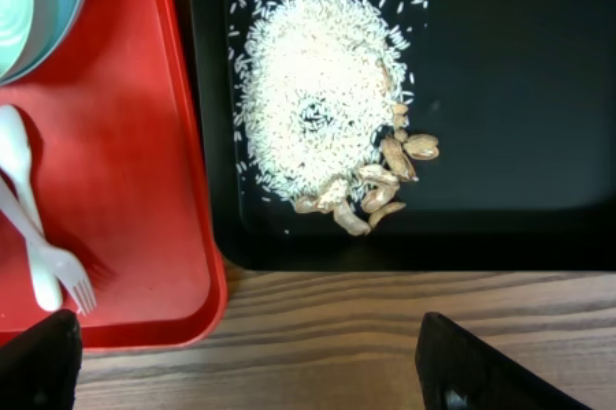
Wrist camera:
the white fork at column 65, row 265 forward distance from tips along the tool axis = 0.194 meters
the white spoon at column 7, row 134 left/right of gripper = left
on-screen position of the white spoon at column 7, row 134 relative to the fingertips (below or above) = above
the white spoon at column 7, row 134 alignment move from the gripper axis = 0.173 meters to the left / 0.037 meters down
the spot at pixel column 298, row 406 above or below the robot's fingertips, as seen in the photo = below
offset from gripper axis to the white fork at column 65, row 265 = 0.136 meters to the left / 0.128 meters down
